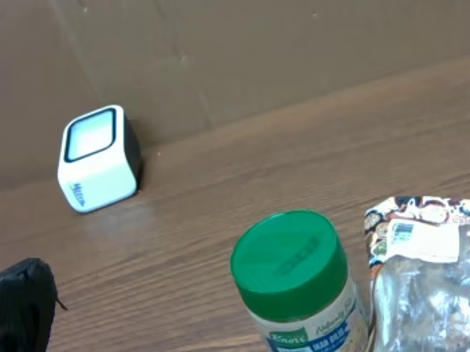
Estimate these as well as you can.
<question>Where in the image can you see a green-lidded jar? Answer "NOT_FOUND" if you can't see it.</question>
<answer>(292, 273)</answer>
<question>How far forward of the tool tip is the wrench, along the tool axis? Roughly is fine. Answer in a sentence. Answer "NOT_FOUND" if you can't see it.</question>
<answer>NOT_FOUND</answer>
